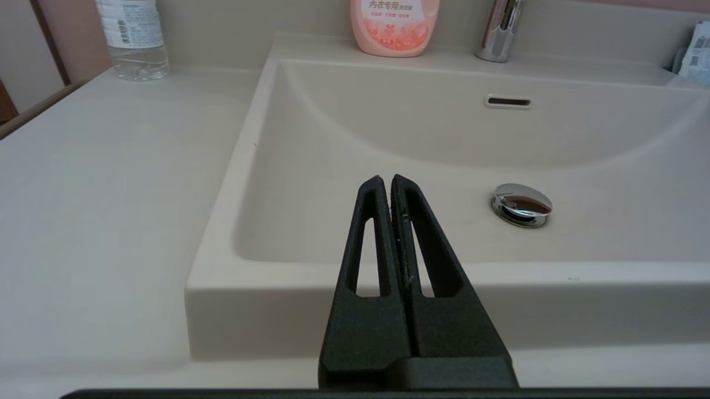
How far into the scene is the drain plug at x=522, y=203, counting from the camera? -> About 410 millimetres.
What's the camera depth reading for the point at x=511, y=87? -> About 450 millimetres.
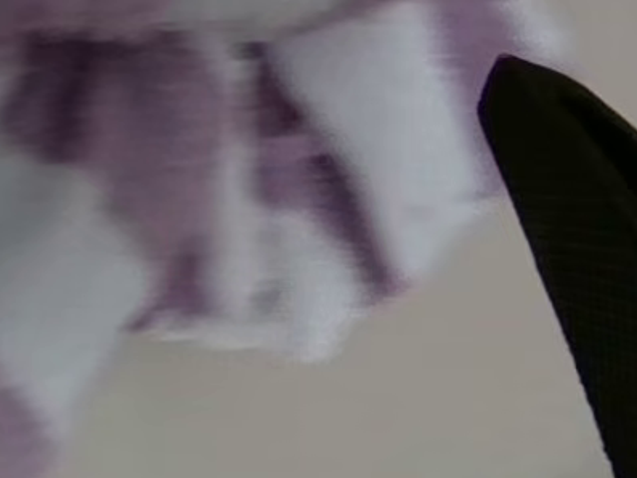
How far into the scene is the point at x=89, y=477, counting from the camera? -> About 214 millimetres.
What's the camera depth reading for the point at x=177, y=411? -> About 217 millimetres.
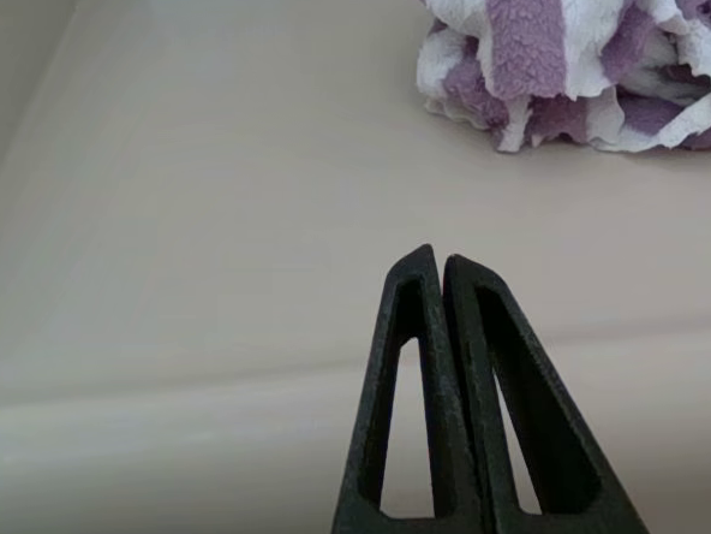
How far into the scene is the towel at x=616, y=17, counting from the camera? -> About 242 millimetres.
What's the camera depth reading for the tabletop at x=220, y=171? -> About 276 millimetres.
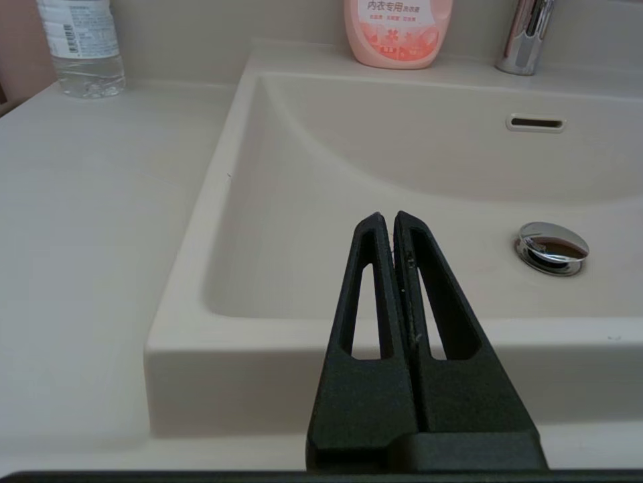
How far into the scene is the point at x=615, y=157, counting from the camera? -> About 455 millimetres.
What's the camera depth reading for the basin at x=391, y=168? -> About 453 millimetres.
